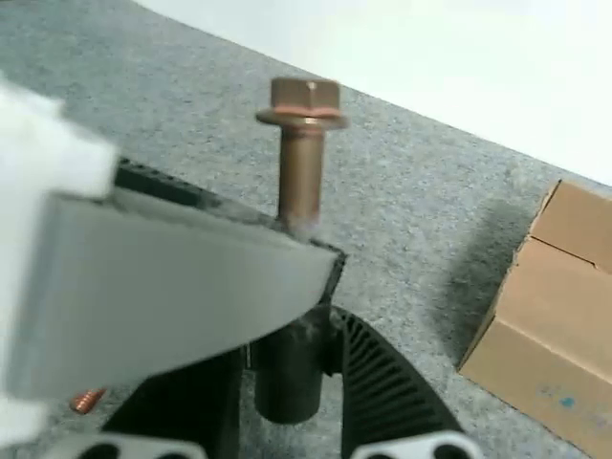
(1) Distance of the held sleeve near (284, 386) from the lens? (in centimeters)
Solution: ~11.6 cm
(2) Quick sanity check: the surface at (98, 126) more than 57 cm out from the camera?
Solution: no
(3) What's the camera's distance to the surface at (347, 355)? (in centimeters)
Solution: ~10.5 cm
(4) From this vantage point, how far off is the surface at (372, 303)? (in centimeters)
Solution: ~27.7 cm
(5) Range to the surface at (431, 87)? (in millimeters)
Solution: ~439 mm
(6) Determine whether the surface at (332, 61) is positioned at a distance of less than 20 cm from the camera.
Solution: no
